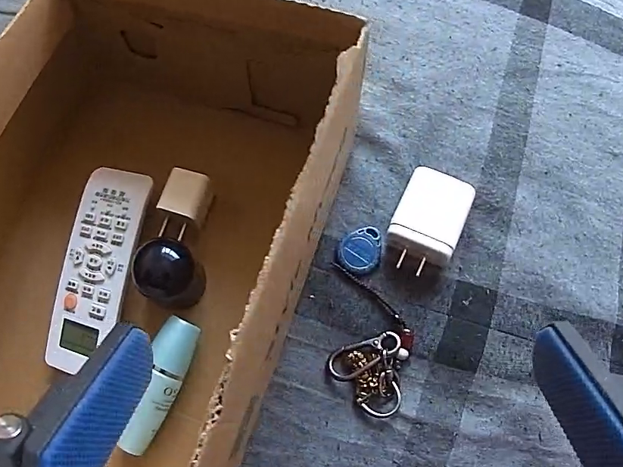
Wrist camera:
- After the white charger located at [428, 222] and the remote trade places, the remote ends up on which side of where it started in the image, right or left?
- right
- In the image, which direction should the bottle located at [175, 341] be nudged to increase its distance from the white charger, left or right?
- left
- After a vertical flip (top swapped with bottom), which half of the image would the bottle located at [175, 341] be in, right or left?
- left
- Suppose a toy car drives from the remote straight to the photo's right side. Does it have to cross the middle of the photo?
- yes
